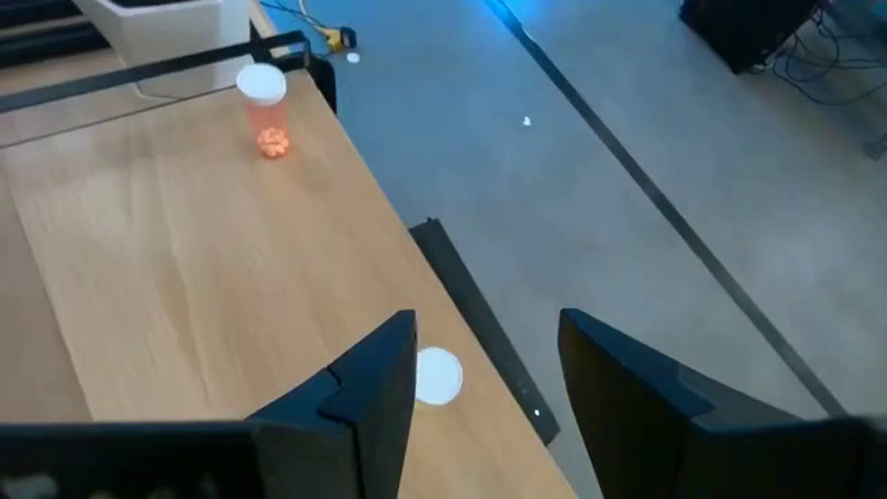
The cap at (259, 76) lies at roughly 0.259 m from the camera.
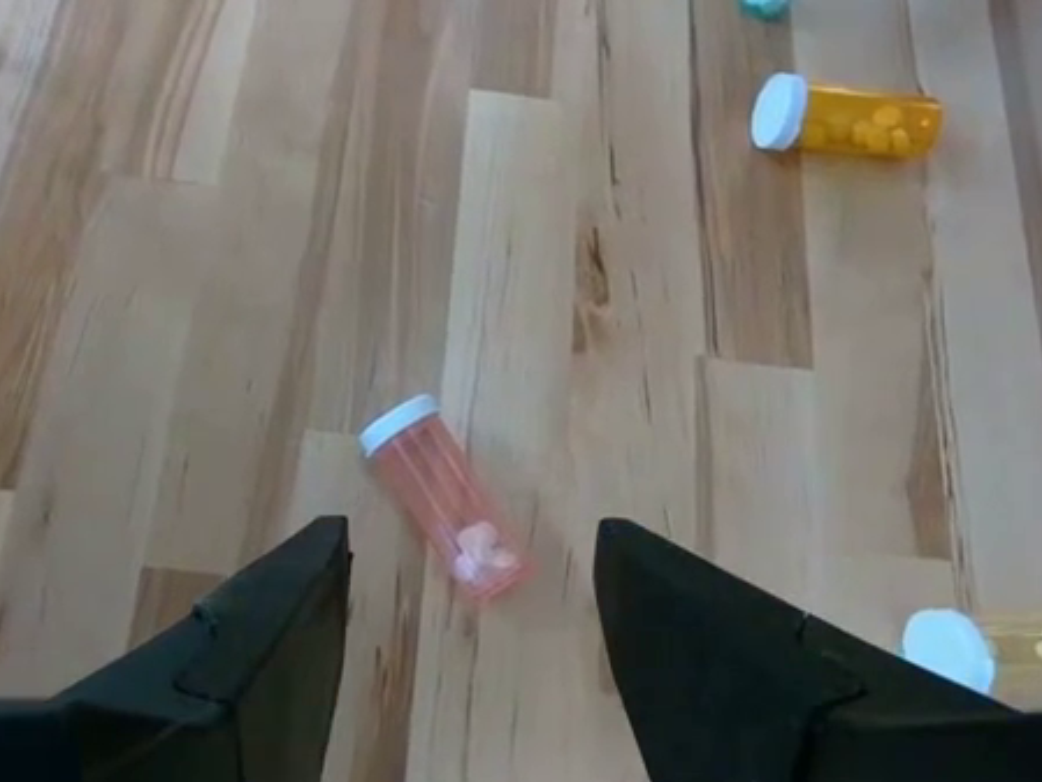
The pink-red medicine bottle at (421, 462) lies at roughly 0.242 m from the camera.
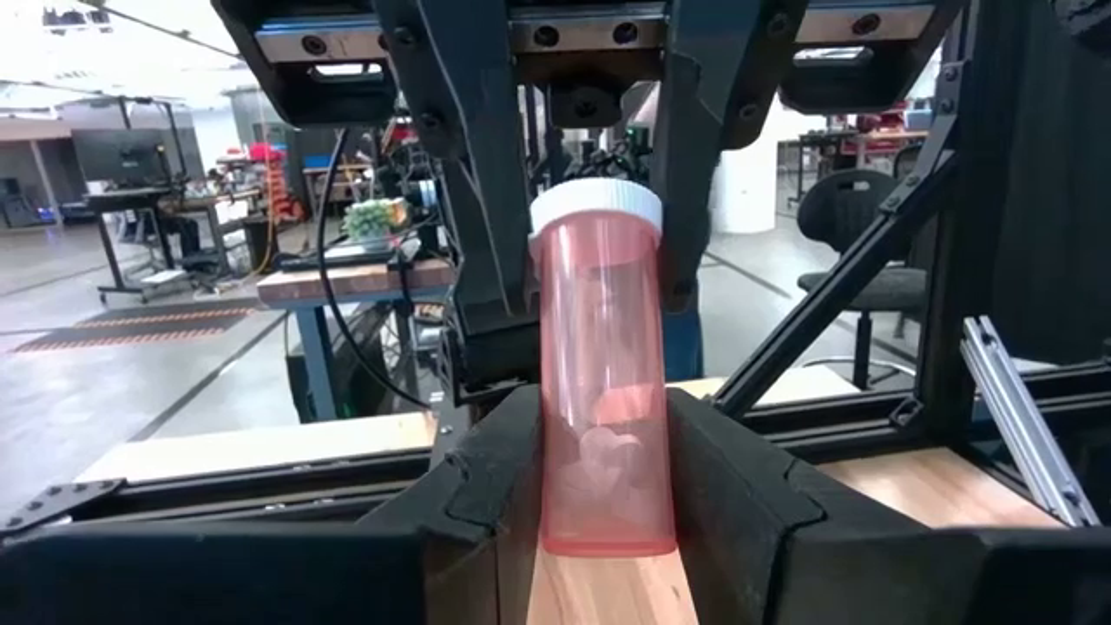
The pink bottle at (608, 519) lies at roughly 0.088 m from the camera.
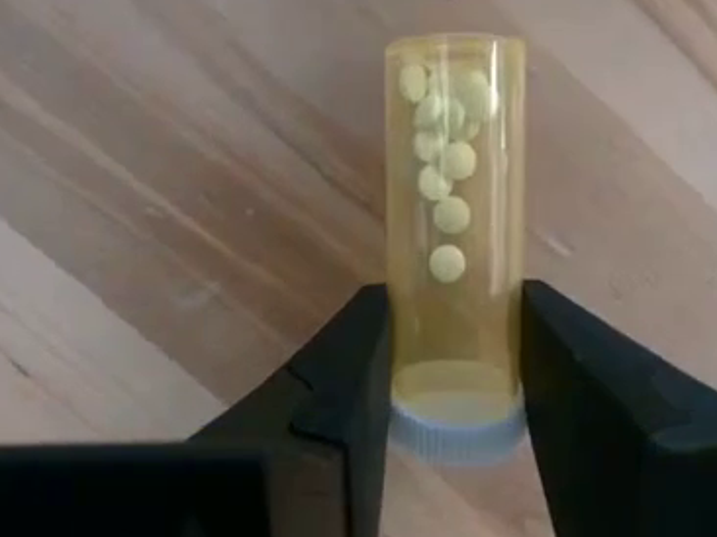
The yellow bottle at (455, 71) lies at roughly 0.100 m from the camera.
